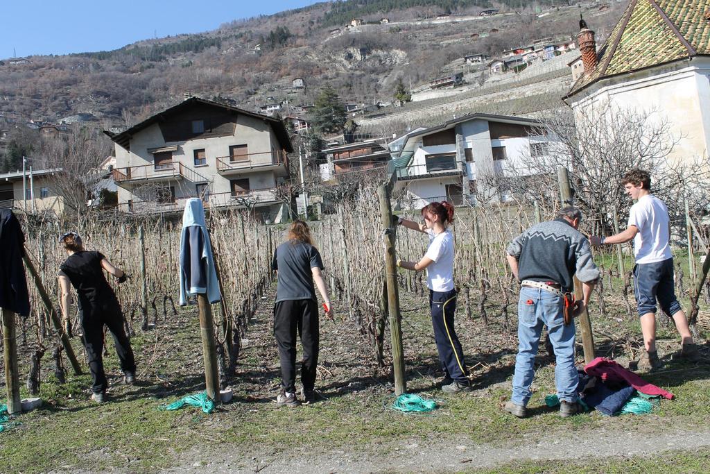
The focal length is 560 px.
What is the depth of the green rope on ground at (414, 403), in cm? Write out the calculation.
Opposite edges: (392, 404), (437, 404)
Actual size ≈ 37.6 cm
Apparent size = 437 − 392 = 45 px
Distance = focal length × actual size / apparent size = 560 × 37.6 / 45 = 467.9 cm
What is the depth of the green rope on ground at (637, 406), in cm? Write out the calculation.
Opposite edges: (622, 407), (653, 409)
Actual size ≈ 23.1 cm
Apparent size = √((653 − 622)² + (409 − 407)²) = 31 px
Distance = focal length × actual size / apparent size = 560 × 23.1 / 31 = 417.3 cm
